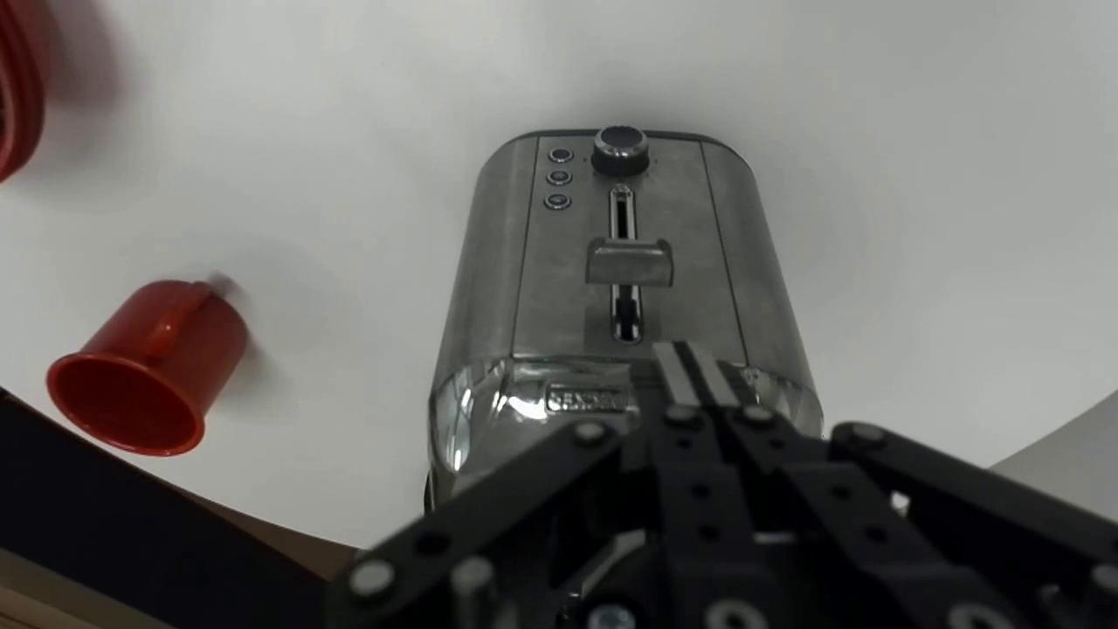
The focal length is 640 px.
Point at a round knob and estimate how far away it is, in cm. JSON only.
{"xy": [618, 158], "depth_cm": 27.8}
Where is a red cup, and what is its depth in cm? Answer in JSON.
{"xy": [134, 387], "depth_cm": 43.0}
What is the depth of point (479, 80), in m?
0.33
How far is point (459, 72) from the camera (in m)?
0.33
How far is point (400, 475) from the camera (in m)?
0.56
